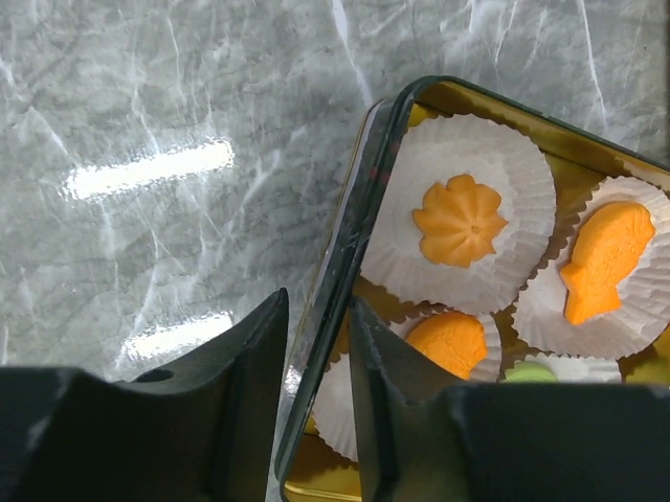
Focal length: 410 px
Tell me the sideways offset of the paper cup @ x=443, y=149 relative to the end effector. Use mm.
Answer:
Approximately 52 mm to the right.
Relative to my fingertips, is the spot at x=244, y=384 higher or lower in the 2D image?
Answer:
The spot at x=244, y=384 is lower in the 2D image.
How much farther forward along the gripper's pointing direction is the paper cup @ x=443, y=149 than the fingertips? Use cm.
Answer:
Looks like 6.5 cm.
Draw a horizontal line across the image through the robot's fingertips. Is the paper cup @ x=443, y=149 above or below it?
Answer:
In the image, the paper cup @ x=443, y=149 is above the robot's fingertips.
